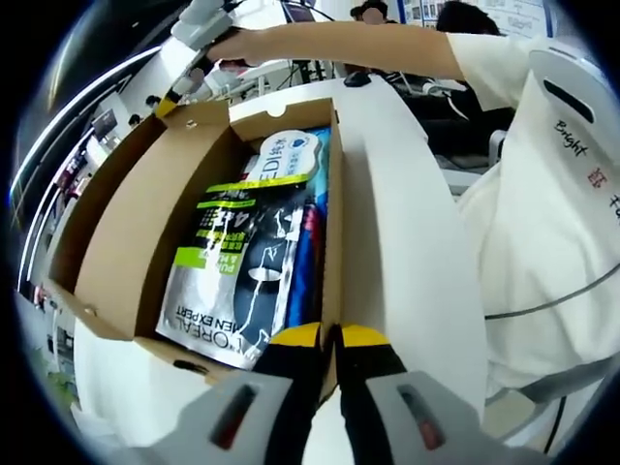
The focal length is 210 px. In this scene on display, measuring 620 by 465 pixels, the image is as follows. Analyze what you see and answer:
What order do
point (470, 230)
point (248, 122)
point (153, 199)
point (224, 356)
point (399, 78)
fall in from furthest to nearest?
point (399, 78) > point (248, 122) > point (470, 230) > point (153, 199) > point (224, 356)

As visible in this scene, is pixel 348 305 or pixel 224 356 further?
pixel 348 305

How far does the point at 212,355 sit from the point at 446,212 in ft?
0.852

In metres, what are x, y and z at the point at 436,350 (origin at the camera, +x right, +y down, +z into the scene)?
(0.095, 0.097, 0.134)

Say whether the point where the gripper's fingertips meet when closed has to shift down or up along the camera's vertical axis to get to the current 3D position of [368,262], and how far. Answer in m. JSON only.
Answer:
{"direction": "up", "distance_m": 0.025}

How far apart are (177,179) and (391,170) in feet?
0.868

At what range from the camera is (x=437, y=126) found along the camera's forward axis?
0.689m

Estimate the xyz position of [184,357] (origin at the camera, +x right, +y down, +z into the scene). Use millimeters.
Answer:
(-103, 89, 102)

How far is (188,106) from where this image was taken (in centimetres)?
20.3

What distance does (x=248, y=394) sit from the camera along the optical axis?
0.153ft

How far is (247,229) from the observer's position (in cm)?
15.7

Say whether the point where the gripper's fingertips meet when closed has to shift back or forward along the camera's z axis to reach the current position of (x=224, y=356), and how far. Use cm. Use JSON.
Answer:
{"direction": "back", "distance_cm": 1.9}

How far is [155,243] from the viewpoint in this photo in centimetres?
13.6

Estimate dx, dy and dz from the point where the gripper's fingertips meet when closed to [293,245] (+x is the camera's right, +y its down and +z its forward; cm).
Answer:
(-2.0, -4.3, 2.1)

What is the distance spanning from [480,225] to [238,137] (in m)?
0.352

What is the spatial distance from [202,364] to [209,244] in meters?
0.097

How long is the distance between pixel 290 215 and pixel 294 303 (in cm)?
6.9

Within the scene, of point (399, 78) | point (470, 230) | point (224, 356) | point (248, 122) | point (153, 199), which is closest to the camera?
point (224, 356)

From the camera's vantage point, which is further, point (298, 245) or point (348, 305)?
point (348, 305)

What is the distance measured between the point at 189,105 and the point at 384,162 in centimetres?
30.2

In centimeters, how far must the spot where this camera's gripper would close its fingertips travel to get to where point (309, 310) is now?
0.9

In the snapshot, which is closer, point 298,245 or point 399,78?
point 298,245

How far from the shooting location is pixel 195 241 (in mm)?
156

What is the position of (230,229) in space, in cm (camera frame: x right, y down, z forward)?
(-8.1, -0.6, 16.0)

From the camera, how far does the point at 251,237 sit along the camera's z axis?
0.153 m

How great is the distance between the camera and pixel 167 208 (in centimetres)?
15.6

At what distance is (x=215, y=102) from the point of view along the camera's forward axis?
0.212 metres
